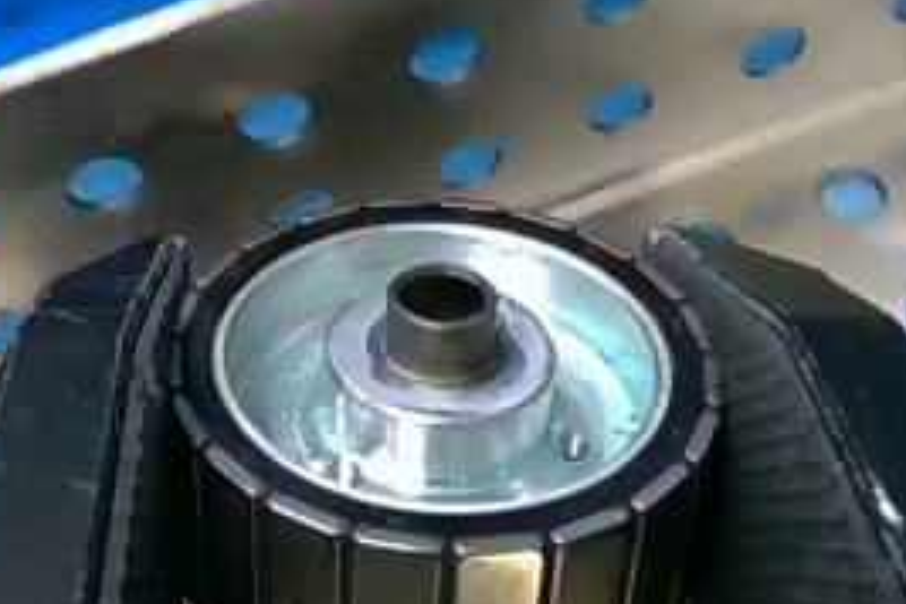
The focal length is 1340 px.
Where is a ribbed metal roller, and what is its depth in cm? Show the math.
Pixel: (449, 408)
Endpoints: (198, 492), (697, 492)
Apparent size = 697 − 198 = 499 px
True size ≈ 2.9 cm
Depth = focal length × true size ÷ apparent size = 1340 × 2.9 ÷ 499 = 7.8 cm
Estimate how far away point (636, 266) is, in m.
0.090
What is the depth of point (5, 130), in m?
0.107
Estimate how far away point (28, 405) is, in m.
0.074
